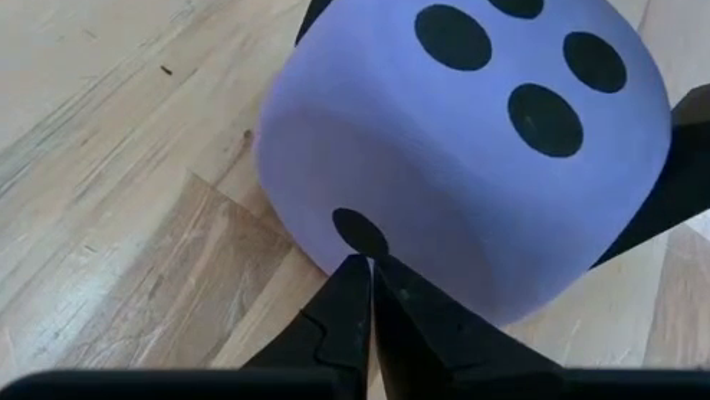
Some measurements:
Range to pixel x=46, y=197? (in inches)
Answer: 5.2
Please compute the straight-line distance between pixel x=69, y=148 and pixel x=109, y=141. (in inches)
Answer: 0.5
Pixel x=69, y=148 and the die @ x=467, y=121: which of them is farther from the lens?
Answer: pixel x=69, y=148
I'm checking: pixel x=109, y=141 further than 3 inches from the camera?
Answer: yes
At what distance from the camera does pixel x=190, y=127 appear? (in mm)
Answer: 156
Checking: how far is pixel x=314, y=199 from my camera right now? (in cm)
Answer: 11.2
